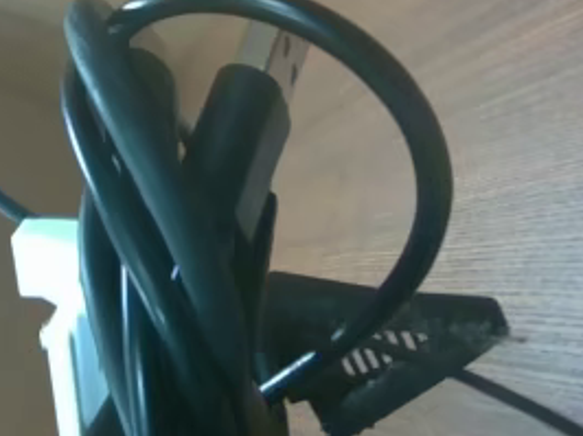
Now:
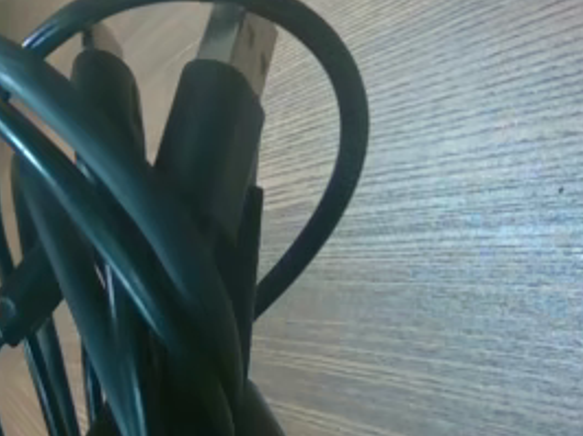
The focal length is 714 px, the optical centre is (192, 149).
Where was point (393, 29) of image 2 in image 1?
[574, 186]
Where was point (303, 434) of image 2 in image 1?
out of view
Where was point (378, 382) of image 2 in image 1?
out of view
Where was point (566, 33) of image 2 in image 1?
out of view
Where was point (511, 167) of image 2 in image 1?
out of view
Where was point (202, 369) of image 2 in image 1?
on the gripper
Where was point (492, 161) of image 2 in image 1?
out of view
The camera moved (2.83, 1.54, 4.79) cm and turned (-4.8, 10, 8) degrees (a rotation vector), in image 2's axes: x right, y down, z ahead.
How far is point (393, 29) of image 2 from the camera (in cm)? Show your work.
Same point in image 1: (574, 186)
Lens distortion: small
Without the rotation = (574, 186) rotated by (4.8, -10, -8) degrees = (424, 84)
Parallax in y = 84 - 29 = 55 px
Pixels from centre = 84 - 149 = -65 px
Depth = (focal length * move down - pixels from centre * move ahead) / parallax = (714 * 1.54 - (-65) * 4.79) / 55 = (1099.56 - (-311.35)) / 55 = 1410.91 / 55 = 25.7 cm
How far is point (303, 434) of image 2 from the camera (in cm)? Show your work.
Same point in image 1: out of view, so can't triangulate
Estimated depth ≈ 27.2 cm
